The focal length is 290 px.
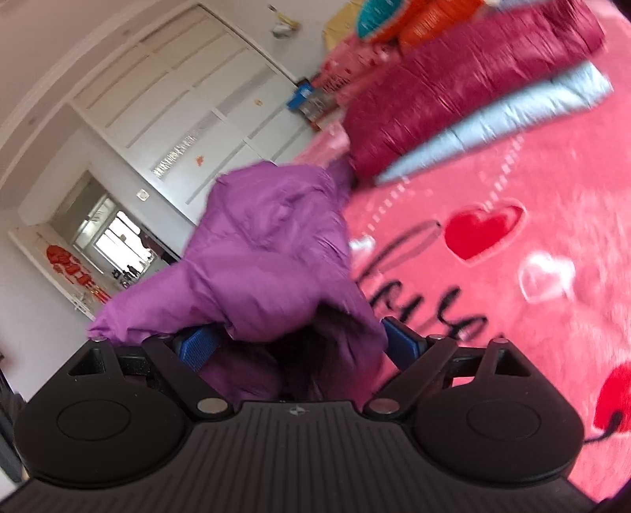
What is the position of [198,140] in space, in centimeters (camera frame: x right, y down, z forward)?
(-94.6, -102.4, 212.2)

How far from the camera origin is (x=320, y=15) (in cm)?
150.5

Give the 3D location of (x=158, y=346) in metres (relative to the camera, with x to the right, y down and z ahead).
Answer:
(-0.051, 0.027, 0.085)

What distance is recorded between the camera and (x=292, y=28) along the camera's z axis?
5.650 feet

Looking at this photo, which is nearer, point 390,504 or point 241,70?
point 390,504

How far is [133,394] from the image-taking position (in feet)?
0.19

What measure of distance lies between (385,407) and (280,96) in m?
2.76

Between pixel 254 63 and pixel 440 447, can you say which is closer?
pixel 440 447

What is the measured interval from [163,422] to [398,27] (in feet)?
4.39

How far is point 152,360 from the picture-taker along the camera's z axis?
0.08 m

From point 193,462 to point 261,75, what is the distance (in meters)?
2.85

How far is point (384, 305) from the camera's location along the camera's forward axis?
0.24 meters

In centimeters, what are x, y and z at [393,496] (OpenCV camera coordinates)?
(1.3, 3.9, 3.7)

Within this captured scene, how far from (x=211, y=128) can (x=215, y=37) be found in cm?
102.0

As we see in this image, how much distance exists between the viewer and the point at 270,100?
2.29 m

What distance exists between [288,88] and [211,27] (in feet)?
3.47

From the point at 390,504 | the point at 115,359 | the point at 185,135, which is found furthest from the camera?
the point at 185,135

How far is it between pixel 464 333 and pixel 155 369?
173 millimetres

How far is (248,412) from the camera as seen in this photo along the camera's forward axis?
59 mm

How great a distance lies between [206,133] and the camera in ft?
7.00

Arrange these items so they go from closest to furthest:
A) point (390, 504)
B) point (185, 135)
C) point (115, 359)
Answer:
point (390, 504) < point (115, 359) < point (185, 135)

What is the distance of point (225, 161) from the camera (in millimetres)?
2214
